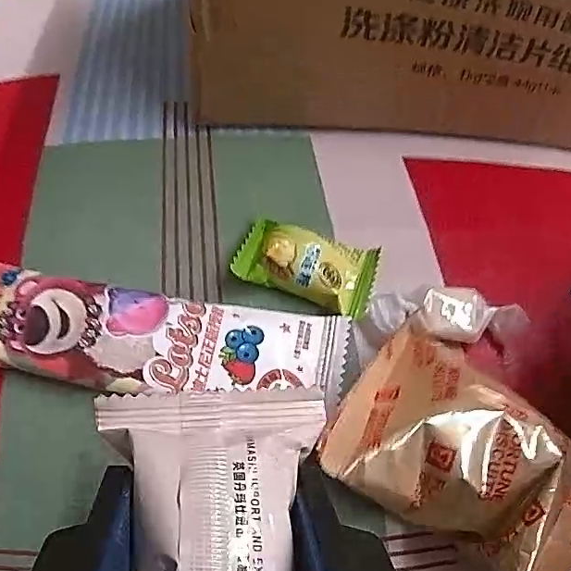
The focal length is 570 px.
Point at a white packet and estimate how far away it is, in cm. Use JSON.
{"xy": [208, 526], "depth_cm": 10.0}
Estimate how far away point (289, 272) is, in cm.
17.3
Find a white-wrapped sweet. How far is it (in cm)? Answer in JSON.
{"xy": [451, 313], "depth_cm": 16.9}
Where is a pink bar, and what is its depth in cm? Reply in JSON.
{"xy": [125, 335], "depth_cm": 16.2}
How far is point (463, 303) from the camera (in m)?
0.170
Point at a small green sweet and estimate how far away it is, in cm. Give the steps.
Position in the image: (301, 263)
Endpoints: (237, 247), (373, 286)
Size in pixels = sqrt((373 - 237)**2 + (286 - 247)**2) = 141 px
Physical size ~ 4.5 cm
Distance = focal length * physical size / size in pixels = 570 * 4.5 / 141 = 18.2 cm
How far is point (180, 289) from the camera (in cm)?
18.4
